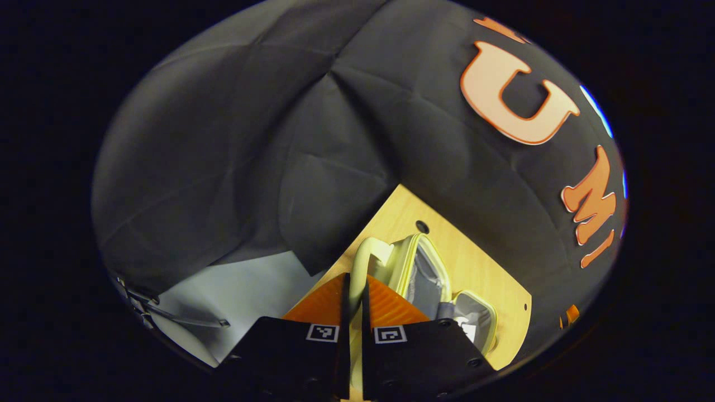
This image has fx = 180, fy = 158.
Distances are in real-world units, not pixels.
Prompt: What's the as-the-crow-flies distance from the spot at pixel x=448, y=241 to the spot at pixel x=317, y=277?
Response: Around 78.3 cm

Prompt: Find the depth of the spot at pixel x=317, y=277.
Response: Around 97.6 cm

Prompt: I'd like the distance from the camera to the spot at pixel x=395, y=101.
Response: Around 43.8 cm

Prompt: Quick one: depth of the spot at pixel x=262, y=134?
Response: Around 45.4 cm

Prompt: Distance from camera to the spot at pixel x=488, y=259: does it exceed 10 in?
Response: Yes

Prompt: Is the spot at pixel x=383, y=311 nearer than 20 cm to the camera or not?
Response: Yes

